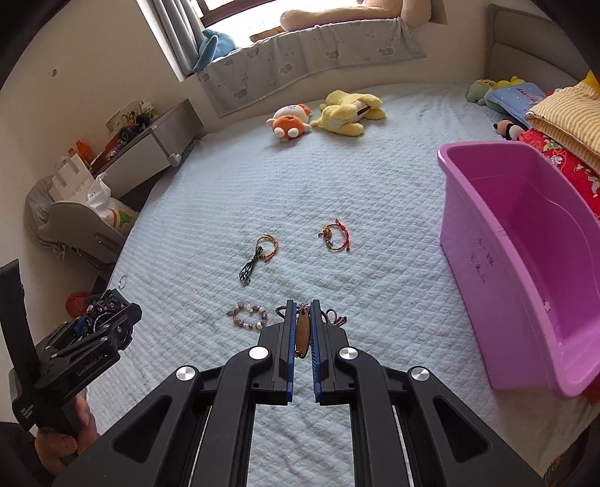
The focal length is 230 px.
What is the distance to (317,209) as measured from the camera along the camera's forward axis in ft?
1.67

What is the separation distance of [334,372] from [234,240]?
49.2cm

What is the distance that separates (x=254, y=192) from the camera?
614 millimetres

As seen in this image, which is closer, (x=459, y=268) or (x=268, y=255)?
(x=459, y=268)

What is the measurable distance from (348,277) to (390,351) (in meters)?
0.14

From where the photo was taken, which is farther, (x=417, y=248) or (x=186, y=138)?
(x=186, y=138)

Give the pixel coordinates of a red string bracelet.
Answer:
[338, 237]

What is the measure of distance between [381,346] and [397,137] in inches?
23.95

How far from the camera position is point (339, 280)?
393 mm

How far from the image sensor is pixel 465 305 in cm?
29.7

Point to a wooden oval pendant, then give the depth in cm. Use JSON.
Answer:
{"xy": [301, 332], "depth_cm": 11.5}

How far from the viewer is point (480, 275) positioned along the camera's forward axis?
228 millimetres

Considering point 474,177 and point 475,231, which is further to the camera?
point 474,177

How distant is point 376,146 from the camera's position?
59.5 cm

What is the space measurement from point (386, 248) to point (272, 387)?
384 mm

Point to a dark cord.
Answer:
(266,244)

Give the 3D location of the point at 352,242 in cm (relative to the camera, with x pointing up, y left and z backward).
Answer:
(2.6, -9.8, -43.4)

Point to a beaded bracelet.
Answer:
[249,316]

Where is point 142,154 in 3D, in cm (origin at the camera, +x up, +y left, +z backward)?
(43.6, 68.3, -74.5)

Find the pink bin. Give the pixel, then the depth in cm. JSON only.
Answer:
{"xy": [468, 232], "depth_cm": 24.3}

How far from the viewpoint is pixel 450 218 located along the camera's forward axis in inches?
11.62

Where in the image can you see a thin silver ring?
[123, 281]

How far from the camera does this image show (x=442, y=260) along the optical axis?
35.6 centimetres
